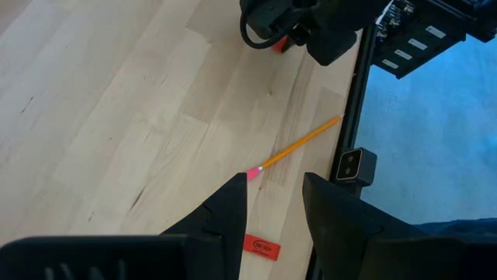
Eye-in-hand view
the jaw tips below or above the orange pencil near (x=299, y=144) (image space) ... below
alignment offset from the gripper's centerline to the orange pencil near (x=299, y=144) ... right 2.4 inches / down 2.9 inches
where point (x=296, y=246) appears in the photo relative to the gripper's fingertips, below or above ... below
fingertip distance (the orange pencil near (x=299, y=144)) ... 10.6 inches
